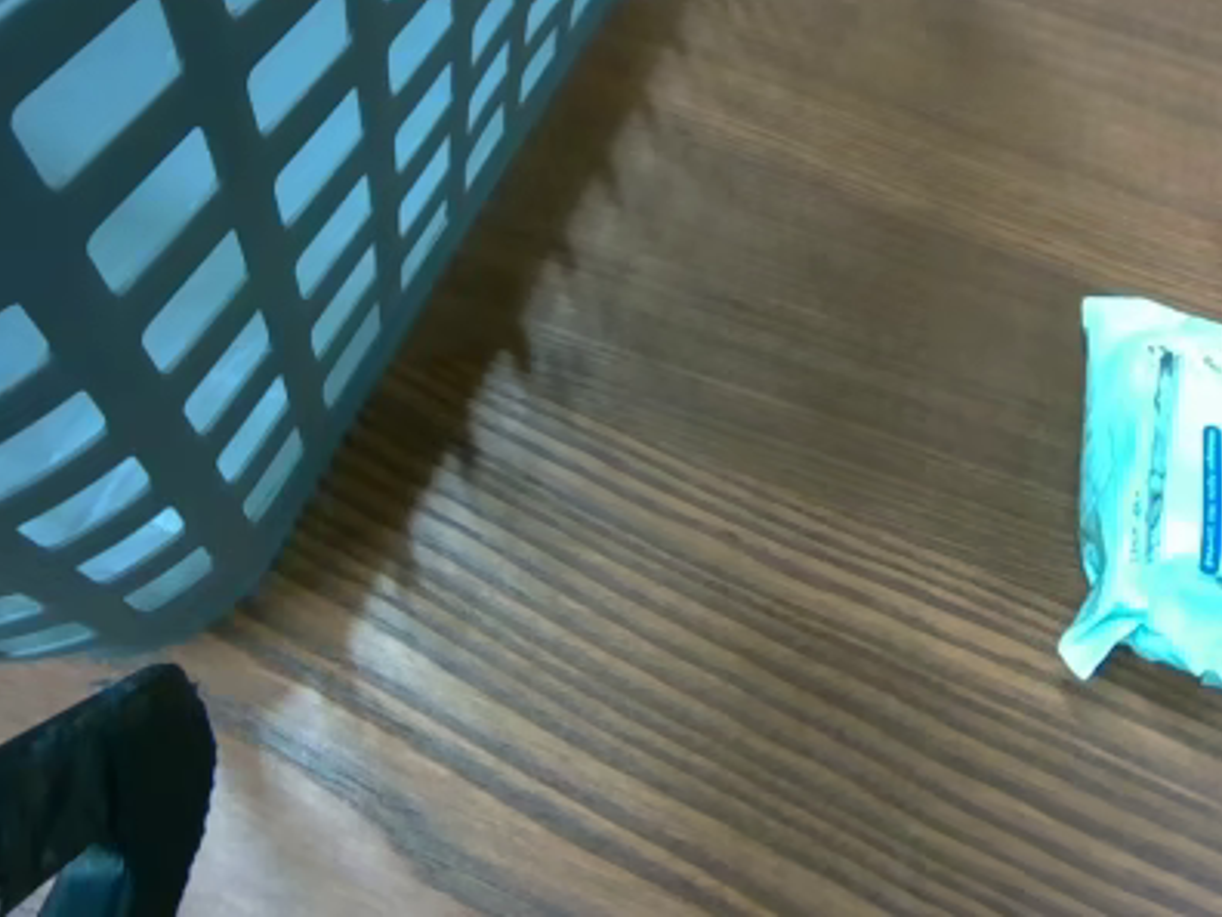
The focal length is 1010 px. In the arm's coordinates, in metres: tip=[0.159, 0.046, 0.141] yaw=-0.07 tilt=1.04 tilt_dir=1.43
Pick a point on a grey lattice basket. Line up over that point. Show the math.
Grey lattice basket: pixel (162, 41)
Spot straight below the gripper: (638, 889)
Gap right in the image ≈ -0.075 m
Gap up in the image ≈ 0.083 m
Image right, in the arm's axes = (cos(yaw), sin(yaw)) = (cos(-0.07), sin(-0.07)) = (0.998, -0.070)
Image up, in the arm's axes = (-sin(yaw), cos(yaw)) = (0.070, 0.998)
Move = gap right · image right + gap up · image up = -0.075 · (0.998, -0.070) + 0.083 · (0.070, 0.998) = (-0.069, 0.088) m
Goal = tip + move = (0.159, 0.046) + (-0.069, 0.088) = (0.090, 0.134) m
Length of the move = √((-0.069)² + 0.088²) = 0.112 m
Lined up before the move (within 0.02 m)? 0.112 ≥ 0.02, so no
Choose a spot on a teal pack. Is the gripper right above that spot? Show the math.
Teal pack: pixel (1217, 409)
Spot straight below the gripper: (638, 889)
Gap right in the image ≈ 0.152 m
Gap up in the image ≈ 0.118 m
Image right, in the arm's axes = (cos(yaw), sin(yaw)) = (cos(-0.07), sin(-0.07)) = (0.998, -0.070)
Image up, in the arm's axes = (-sin(yaw), cos(yaw)) = (0.070, 0.998)
Move = gap right · image right + gap up · image up = 0.152 · (0.998, -0.070) + 0.118 · (0.070, 0.998) = (0.160, 0.107) m
Goal = tip + move = (0.159, 0.046) + (0.160, 0.107) = (0.319, 0.153) m
Length of the move = √(0.160² + 0.107²) = 0.192 m
Lined up (within 0.02 m)? 0.192 ≥ 0.02, so no
